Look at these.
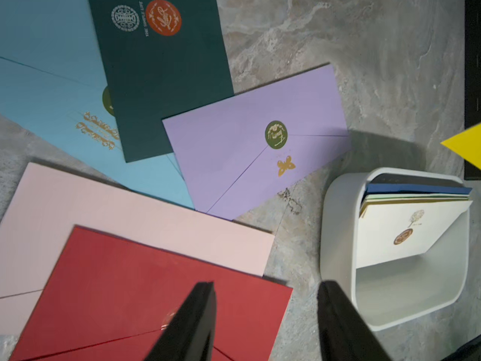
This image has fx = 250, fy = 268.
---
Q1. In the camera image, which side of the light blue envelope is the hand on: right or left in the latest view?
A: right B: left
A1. A: right

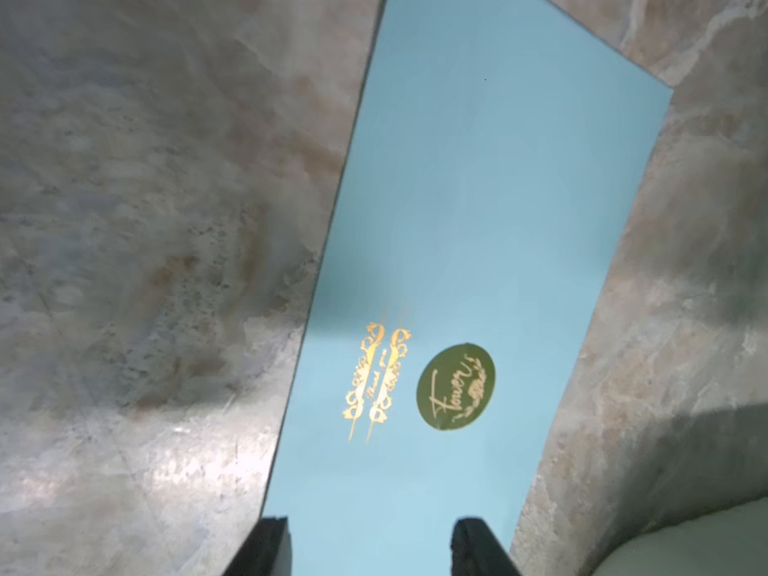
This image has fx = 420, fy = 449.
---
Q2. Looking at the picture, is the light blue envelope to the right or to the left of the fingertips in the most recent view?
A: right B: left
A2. A: right

